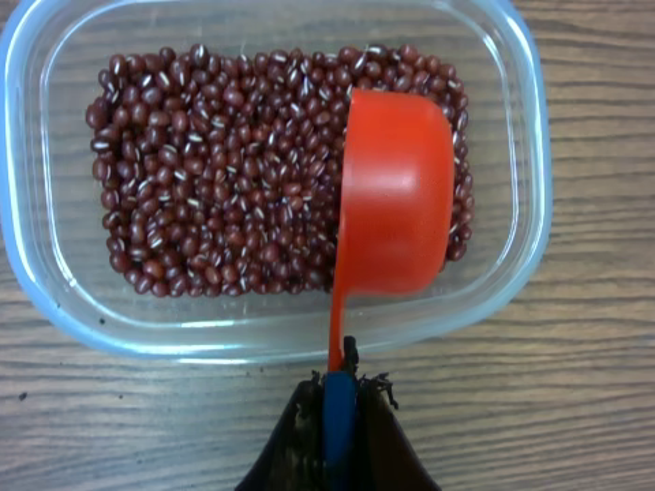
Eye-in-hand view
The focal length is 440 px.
If you stretched a string from the spot at pixel x=19, y=112 straight to the spot at pixel x=644, y=184, how long would it be? Roughly is fine.

264 mm

Seen from the camera, which is farther off, the spot at pixel x=19, y=112 or the spot at pixel x=569, y=405?

The spot at pixel x=569, y=405

If I'm looking through this camera, how far away is the spot at pixel x=628, y=210? Roughly is fine.

217 mm

